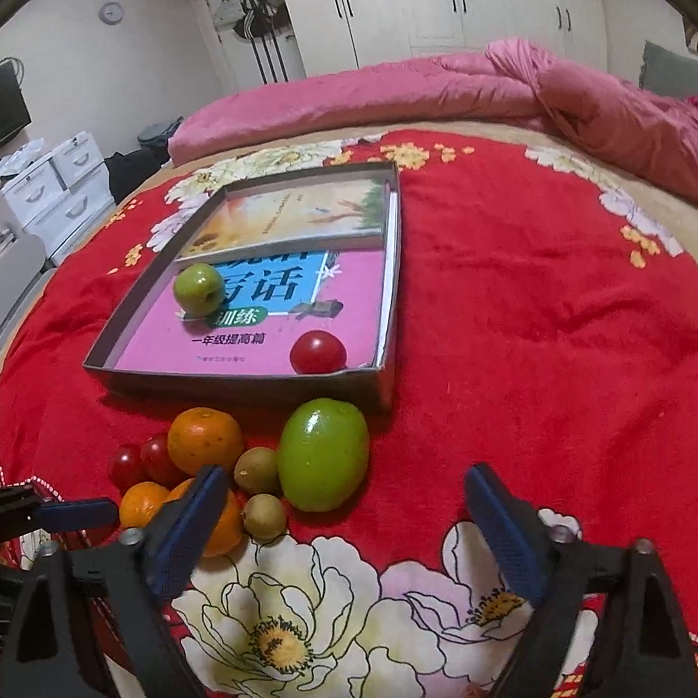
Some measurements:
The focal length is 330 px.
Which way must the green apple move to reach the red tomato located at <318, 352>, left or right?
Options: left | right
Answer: right
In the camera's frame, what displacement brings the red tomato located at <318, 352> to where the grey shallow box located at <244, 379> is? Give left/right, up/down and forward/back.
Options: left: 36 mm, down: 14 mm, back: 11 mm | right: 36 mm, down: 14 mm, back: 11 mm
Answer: left: 36 mm, down: 14 mm, back: 11 mm
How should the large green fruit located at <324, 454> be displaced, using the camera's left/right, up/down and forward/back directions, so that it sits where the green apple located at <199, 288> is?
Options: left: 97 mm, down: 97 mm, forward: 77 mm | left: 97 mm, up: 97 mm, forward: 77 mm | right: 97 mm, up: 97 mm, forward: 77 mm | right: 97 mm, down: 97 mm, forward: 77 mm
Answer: left: 97 mm, up: 97 mm, forward: 77 mm
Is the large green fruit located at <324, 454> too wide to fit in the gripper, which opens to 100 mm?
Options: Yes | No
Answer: No
